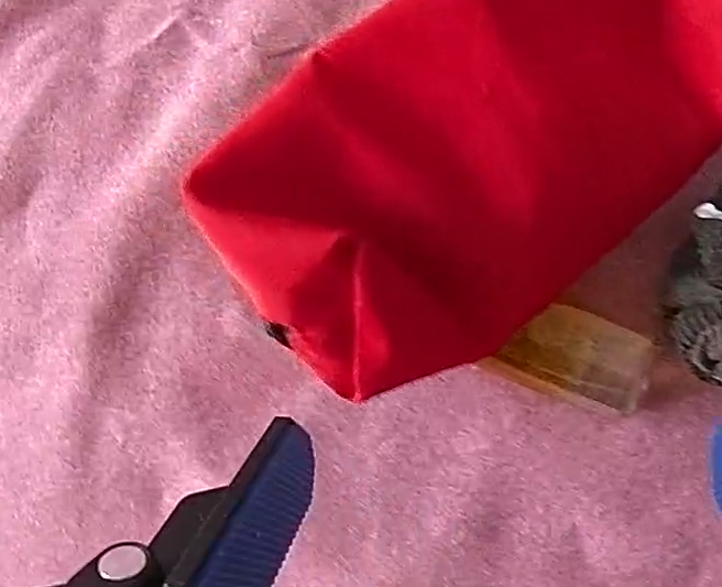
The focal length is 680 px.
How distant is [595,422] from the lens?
214 millimetres

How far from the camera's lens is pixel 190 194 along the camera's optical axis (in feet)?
0.526

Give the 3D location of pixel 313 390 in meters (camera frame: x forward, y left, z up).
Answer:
(0.223, 0.016, -0.032)

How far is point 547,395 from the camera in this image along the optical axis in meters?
0.217

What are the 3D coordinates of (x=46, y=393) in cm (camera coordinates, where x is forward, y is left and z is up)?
(22.8, 11.7, -3.7)

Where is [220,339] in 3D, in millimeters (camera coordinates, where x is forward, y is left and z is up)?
(227, 48, -16)

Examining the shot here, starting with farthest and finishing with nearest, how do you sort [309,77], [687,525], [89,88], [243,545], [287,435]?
[89,88], [687,525], [309,77], [287,435], [243,545]

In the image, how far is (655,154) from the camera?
0.185m

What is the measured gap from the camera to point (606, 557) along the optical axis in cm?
21.0

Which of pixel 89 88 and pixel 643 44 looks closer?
pixel 643 44

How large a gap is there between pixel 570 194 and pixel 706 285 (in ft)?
0.173

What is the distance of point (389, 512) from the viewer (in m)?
0.218

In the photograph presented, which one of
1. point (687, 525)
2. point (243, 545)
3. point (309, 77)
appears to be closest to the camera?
point (243, 545)

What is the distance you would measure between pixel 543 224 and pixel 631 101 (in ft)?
0.159

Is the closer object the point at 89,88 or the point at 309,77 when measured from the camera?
the point at 309,77

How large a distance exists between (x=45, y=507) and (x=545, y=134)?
0.710 feet

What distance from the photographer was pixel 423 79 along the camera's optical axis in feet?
0.568

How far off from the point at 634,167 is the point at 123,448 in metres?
0.192

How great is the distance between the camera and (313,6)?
23.4 centimetres

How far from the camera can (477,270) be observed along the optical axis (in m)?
0.179

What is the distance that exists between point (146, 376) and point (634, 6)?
20.2 centimetres

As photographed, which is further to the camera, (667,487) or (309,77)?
(667,487)

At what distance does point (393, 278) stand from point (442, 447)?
0.247 ft
